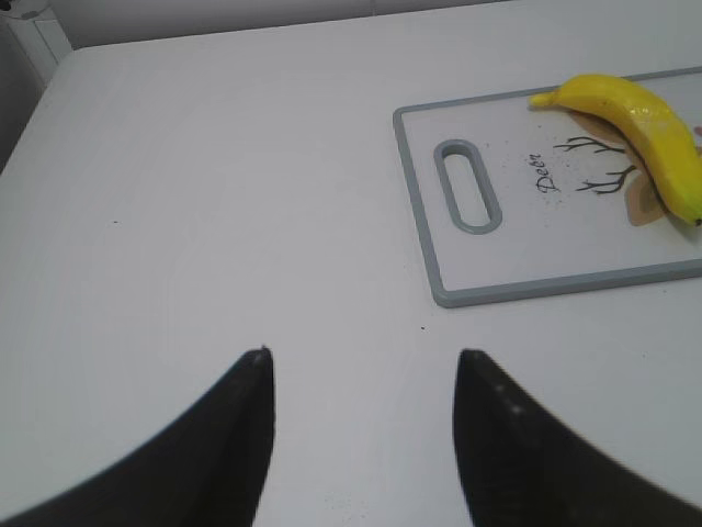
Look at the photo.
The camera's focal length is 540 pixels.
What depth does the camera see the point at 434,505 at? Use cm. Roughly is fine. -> approximately 31 centimeters
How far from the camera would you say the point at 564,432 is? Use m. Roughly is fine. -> approximately 0.08 meters
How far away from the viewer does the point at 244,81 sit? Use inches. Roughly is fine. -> approximately 23 inches
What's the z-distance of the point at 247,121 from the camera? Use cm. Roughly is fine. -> approximately 54 centimeters
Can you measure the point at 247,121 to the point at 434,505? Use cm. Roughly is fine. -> approximately 39 centimeters
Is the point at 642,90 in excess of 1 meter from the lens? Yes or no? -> no
